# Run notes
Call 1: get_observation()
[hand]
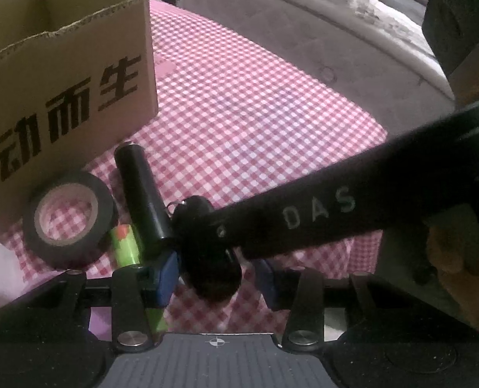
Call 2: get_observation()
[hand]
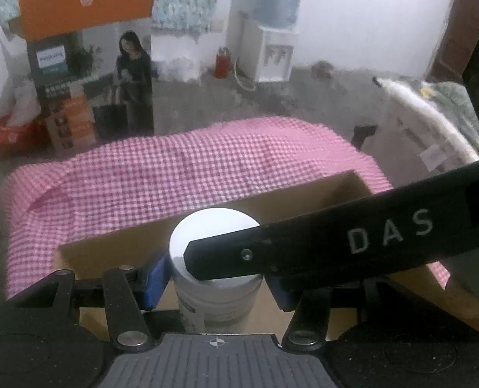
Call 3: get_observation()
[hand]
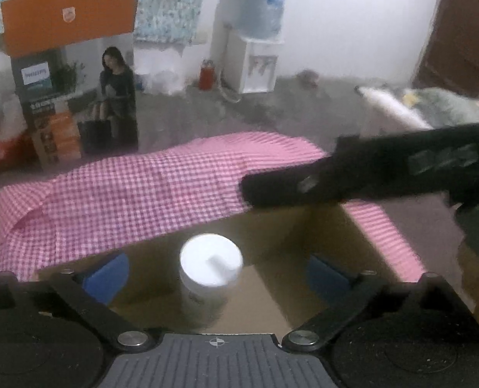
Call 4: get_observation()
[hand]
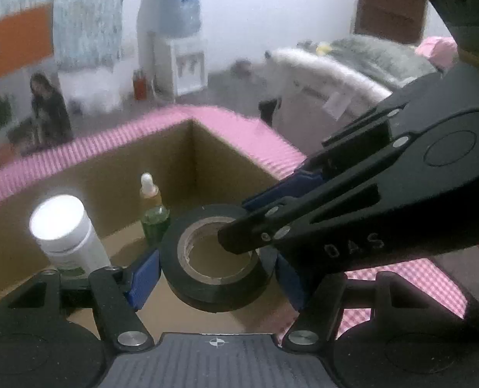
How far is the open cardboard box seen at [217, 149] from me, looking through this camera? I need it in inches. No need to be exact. About 12 inches.
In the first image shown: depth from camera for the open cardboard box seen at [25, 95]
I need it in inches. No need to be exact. Estimated at 5 inches.
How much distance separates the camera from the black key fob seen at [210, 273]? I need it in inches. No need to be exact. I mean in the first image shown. The depth is 6 inches.
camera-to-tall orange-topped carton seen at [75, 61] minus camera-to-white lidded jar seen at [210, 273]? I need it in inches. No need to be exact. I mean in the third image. About 22 inches further away.
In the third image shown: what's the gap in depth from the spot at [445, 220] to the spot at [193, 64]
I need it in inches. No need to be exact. About 41 inches further away.
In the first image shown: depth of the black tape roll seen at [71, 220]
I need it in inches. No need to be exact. About 7 inches from the camera.
